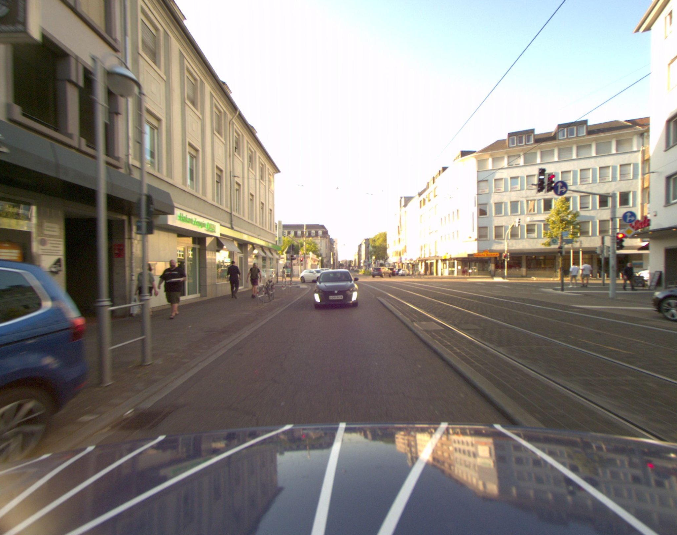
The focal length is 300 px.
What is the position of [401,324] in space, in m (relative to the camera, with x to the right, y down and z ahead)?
(1.72, 1.56, 8.13)

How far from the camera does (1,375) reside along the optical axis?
2.27 metres

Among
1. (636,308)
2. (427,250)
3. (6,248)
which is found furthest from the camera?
(427,250)

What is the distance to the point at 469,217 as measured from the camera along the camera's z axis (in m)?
40.5

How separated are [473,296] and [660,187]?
43.1 feet

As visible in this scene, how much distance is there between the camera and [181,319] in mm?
9787

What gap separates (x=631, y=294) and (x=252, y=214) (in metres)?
23.9

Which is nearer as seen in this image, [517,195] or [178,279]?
[178,279]

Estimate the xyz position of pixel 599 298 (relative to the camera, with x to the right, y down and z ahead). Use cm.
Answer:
(1306, 157, 1483)

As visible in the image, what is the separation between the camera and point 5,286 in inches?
97.9

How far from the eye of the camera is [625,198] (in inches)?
1422

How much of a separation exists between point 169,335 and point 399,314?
6658 mm

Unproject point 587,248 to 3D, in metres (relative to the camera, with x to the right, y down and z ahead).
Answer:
(29.22, -2.16, 34.92)

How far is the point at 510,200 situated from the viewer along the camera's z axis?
38243mm

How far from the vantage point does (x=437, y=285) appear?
2382 centimetres

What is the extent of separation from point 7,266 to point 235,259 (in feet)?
39.8

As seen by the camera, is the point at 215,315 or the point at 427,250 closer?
the point at 215,315

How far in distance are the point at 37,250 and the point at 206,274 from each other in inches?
318

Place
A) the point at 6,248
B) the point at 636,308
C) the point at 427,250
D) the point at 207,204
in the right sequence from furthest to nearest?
the point at 427,250 → the point at 207,204 → the point at 636,308 → the point at 6,248

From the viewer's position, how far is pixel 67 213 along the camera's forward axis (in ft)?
24.3

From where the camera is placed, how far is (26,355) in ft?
8.19

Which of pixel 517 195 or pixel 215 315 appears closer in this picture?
pixel 215 315

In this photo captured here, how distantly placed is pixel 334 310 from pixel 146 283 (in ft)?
20.3
